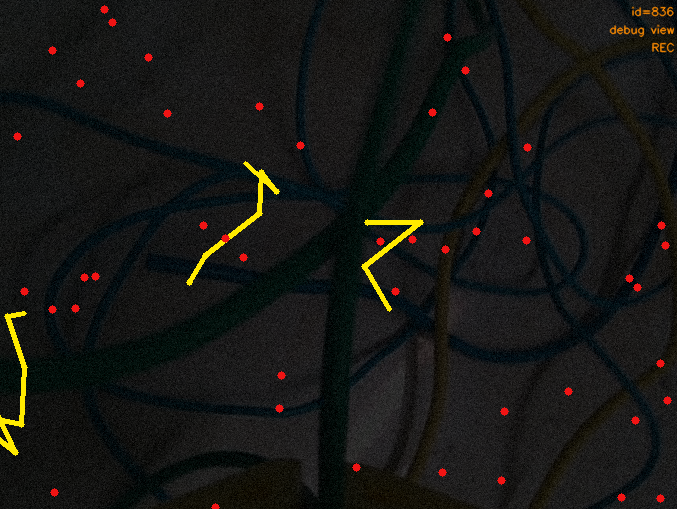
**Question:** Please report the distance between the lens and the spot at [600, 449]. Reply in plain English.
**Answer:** The camera is 16.7 cm from the spot at [600, 449].

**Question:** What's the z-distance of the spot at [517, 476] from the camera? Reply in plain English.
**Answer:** Depth: 15.6 cm.

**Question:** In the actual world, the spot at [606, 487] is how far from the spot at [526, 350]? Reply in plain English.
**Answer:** About 4.7 cm apart.

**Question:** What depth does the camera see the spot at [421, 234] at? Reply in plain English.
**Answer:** Looks like 14.8 cm.

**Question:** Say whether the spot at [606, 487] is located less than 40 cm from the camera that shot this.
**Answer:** yes

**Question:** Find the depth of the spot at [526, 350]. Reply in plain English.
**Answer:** Looks like 15.9 cm.

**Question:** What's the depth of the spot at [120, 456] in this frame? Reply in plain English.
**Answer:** Approximately 11.8 cm.

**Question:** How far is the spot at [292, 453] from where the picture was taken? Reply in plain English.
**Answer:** 13.3 cm from the camera.

